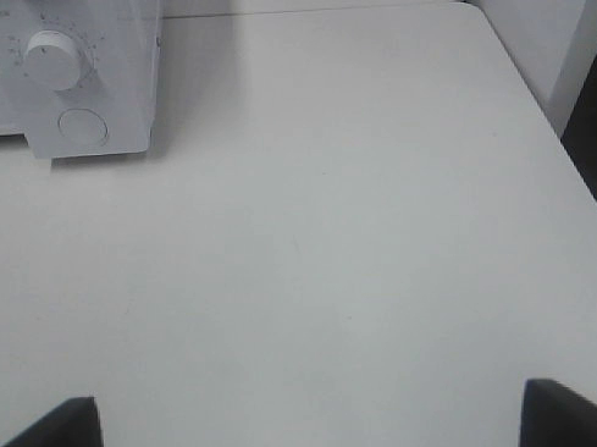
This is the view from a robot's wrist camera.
Would tapping the dial from the left move it closer to the middle of the image? Return JSON. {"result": "yes"}
If the image were rotated a full 360 degrees, which side would the dial be on, right or left? Return JSON. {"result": "left"}
Would you be wrong to say the round button at (x=81, y=125) is in neither the centre nor the left of the picture? Return JSON. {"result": "yes"}
